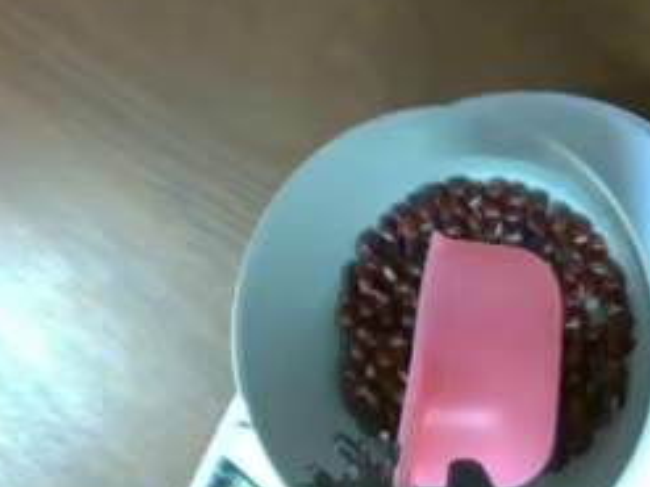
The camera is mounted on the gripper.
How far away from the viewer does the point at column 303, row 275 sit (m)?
about 0.261 metres
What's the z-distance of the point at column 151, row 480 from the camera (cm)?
about 37.1 centimetres
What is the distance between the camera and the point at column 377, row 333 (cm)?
about 26.3 centimetres
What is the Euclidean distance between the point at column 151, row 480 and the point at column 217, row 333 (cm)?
about 6.9 centimetres
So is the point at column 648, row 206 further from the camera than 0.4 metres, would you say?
nope
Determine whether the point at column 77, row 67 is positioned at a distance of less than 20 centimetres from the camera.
nope
